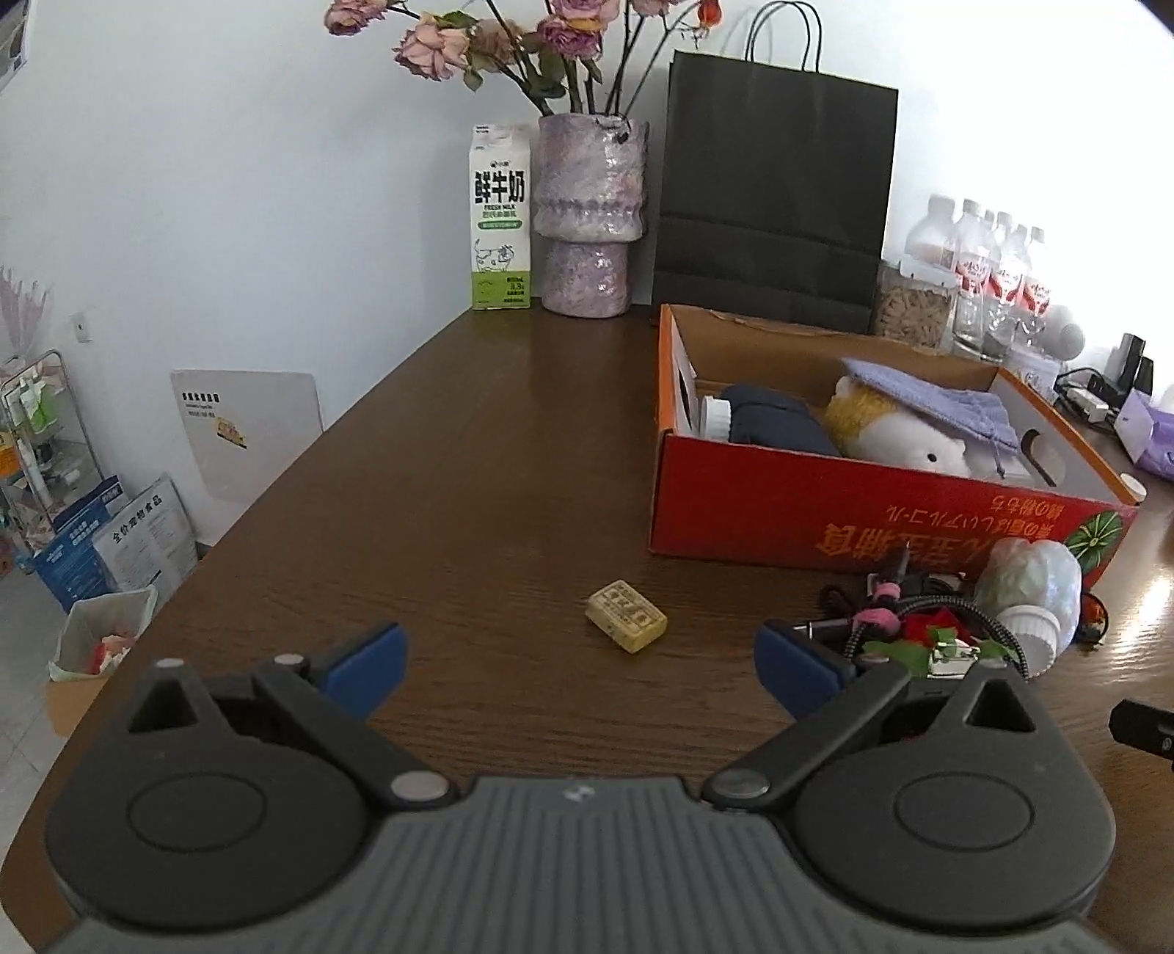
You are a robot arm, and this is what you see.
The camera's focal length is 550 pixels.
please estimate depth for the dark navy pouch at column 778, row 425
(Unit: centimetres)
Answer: 32.0 cm.
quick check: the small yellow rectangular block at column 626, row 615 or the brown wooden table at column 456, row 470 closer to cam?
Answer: The small yellow rectangular block.
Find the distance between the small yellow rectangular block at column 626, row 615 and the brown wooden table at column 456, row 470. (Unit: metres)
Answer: 0.167 m.
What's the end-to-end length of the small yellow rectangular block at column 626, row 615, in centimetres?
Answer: 3.5 cm.
